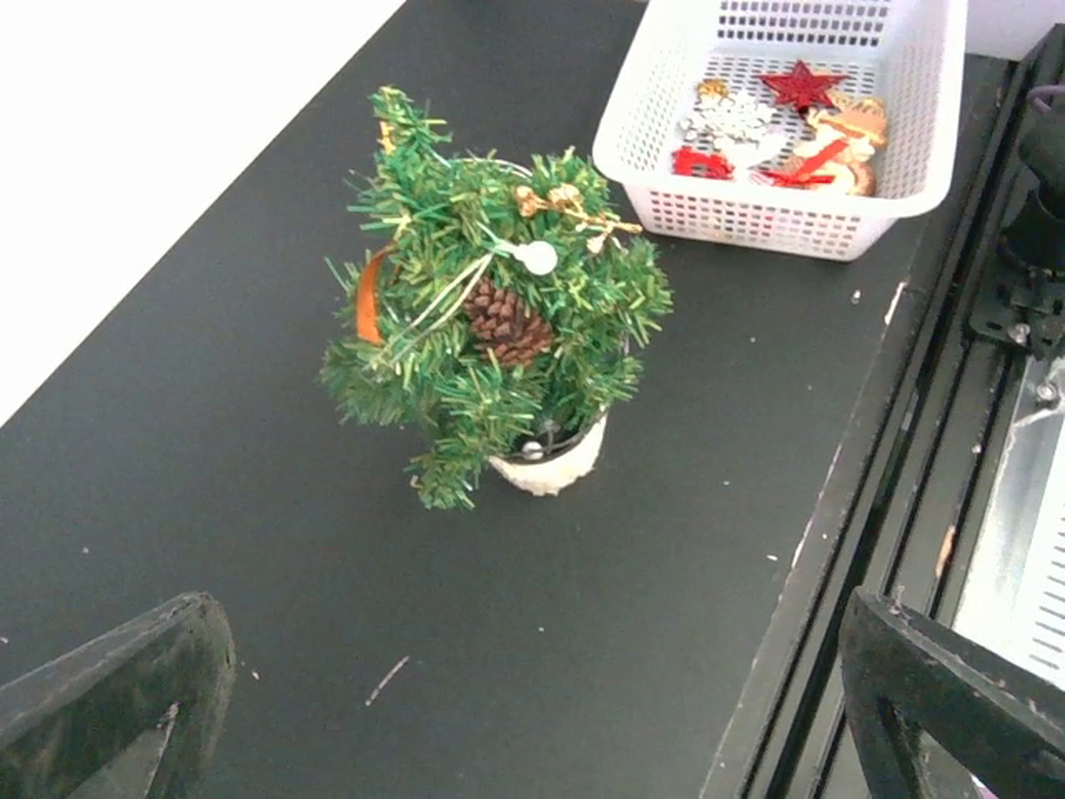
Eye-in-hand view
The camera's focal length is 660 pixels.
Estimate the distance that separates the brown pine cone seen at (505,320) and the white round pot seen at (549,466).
15.3cm
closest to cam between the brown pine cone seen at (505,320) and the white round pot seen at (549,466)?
The brown pine cone
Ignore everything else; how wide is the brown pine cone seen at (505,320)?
4.2cm
